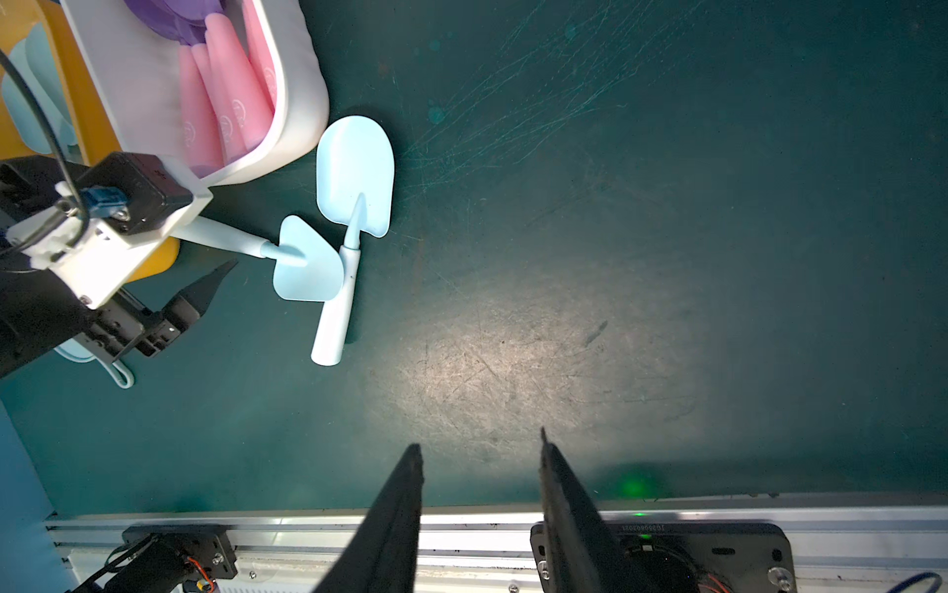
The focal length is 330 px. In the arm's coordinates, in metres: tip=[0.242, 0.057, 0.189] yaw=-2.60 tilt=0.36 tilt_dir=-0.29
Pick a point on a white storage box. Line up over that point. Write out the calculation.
White storage box: at (130, 58)
Going straight down, the gripper lands at: (532, 304)
Gap right in the picture ≈ -0.335 m
Gap up in the picture ≈ 0.184 m
Picture right, in the arm's axes = (cos(yaw), sin(yaw)) = (cos(-2.60), sin(-2.60)) = (-0.857, -0.516)
Picture up, in the arm's axes = (-sin(yaw), cos(yaw)) = (0.516, -0.857)
Move = gap right × picture right + gap up × picture up = -0.335 × (-0.857, -0.516) + 0.184 × (0.516, -0.857) = (0.382, 0.015) m
Goal = tip + move = (0.242, 0.057) + (0.382, 0.015) = (0.624, 0.072) m
Length of the move = √(0.382² + 0.015²) = 0.382 m
Lined up already (within 0.02 m)? 0.382 ≥ 0.02, so no
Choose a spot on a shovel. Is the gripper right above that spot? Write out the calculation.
Shovel: at (353, 153)
Going straight down, the gripper lands at: (532, 304)
Gap right in the picture ≈ -0.146 m
Gap up in the picture ≈ 0.111 m
Picture right, in the arm's axes = (cos(yaw), sin(yaw)) = (cos(-2.60), sin(-2.60)) = (-0.857, -0.516)
Picture up, in the arm's axes = (-sin(yaw), cos(yaw)) = (0.516, -0.857)
Move = gap right × picture right + gap up × picture up = -0.146 × (-0.857, -0.516) + 0.111 × (0.516, -0.857) = (0.182, -0.020) m
Goal = tip + move = (0.242, 0.057) + (0.182, -0.020) = (0.424, 0.037) m
Length of the move = √(0.182² + (-0.020)²) = 0.183 m
Lined up (within 0.02 m)? 0.183 ≥ 0.02, so no
